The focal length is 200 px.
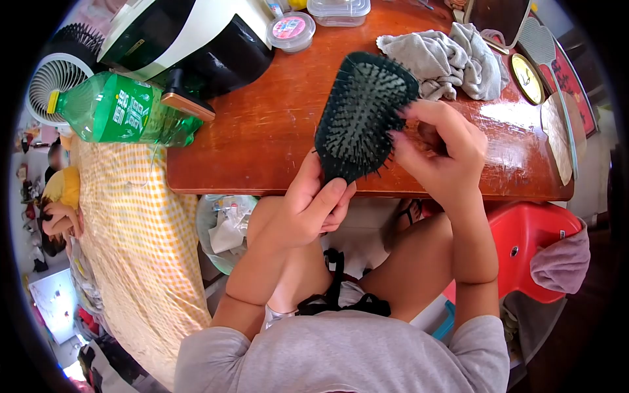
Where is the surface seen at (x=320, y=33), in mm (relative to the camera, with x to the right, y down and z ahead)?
(8, -312, 295)

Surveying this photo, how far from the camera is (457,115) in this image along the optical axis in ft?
0.35

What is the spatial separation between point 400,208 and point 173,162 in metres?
0.72

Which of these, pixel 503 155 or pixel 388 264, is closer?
pixel 503 155

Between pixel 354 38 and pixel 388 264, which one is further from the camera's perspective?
pixel 388 264

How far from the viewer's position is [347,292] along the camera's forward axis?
41.4 centimetres

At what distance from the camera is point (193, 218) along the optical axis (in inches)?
21.78

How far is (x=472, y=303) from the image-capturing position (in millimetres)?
193

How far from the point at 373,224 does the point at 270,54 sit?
66.0 cm

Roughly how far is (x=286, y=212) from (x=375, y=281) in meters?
0.35

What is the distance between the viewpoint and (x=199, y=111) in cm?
27.9

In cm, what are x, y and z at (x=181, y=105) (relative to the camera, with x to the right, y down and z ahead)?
(-20.7, -13.8, 23.5)

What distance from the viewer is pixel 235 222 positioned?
1.908 ft

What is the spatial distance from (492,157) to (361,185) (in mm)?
269

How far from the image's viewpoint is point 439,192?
153mm

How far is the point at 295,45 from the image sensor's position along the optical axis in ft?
0.90

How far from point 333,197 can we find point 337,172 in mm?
24

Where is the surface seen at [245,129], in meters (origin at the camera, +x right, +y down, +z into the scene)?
(-0.128, -0.118, 0.333)

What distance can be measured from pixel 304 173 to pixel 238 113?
9.26 inches

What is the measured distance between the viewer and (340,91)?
0.457 feet
